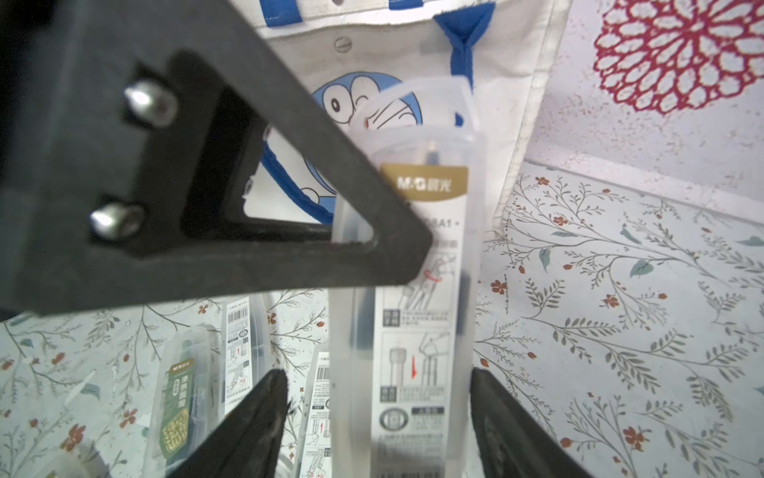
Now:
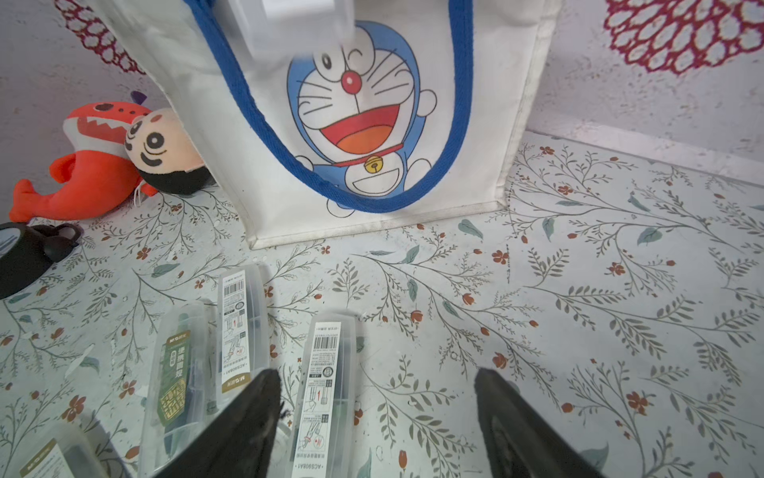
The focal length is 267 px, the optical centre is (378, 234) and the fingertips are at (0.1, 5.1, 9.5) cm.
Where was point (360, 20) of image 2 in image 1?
[368, 71]
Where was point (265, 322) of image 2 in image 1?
[268, 350]
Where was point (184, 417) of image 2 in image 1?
[186, 449]
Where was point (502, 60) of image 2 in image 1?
[499, 105]
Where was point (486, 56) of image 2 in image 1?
[484, 101]
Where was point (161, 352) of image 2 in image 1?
[164, 380]
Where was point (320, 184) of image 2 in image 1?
[325, 216]
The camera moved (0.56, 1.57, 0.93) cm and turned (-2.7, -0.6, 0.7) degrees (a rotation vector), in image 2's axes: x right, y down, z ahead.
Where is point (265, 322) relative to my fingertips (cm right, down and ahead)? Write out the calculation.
Same point in image 1: (268, 350)
Lens distortion: small, but non-square pixels can throw off triangulation
Depth by eye ≈ 26.2 cm
Right of the camera ≈ -11.1 cm
Down from the camera ≈ 8.0 cm
Offset = (right, down, depth) - fingertips = (-11.1, 8.0, 26.2) - (0.1, 5.1, 9.5) = (-11.2, 2.9, 16.7) cm
Would closing now pinch that exact spot? no
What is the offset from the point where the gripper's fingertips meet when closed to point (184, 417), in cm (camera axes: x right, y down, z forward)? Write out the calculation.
Same point in image 1: (186, 449)
Lens distortion: small
With the camera's turn undone = (186, 449) rotated by (2.7, 0.6, -0.7) degrees = (199, 430)
Shift in x = 199 - 184 = 15 px
Pixels from centre = 199 - 378 = -179 px
Depth = (focal length × move right - pixels from centre × move ahead) / shift = (267 × 0.56 - (-179) × 0.93) / 15 = (149.52 - (-166.47)) / 15 = 315.99 / 15 = 21.1 cm
Right of the camera ≈ -15.4 cm
Down from the camera ≈ 13.5 cm
Offset = (right, down, depth) - fingertips = (-15.4, 13.5, 21.1) - (0.1, 5.1, 9.5) = (-15.5, 8.4, 11.6) cm
Would closing now pinch that exact spot? no
